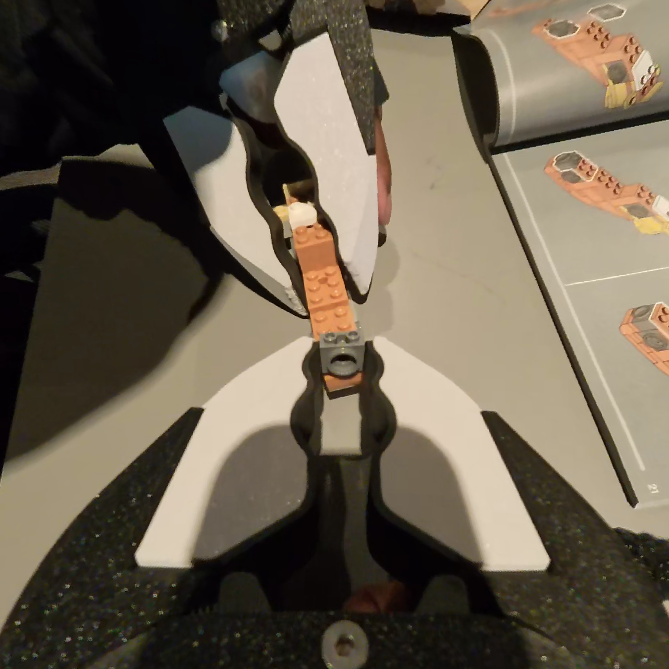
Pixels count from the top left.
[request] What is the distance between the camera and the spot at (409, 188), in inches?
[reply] 8.9 in
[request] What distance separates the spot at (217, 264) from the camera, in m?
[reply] 0.220 m
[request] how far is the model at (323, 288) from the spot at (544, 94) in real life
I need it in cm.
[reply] 14.7 cm
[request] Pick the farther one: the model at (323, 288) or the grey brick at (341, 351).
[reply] the model
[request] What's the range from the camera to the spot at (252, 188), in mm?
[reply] 169 mm
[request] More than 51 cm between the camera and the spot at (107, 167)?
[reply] no
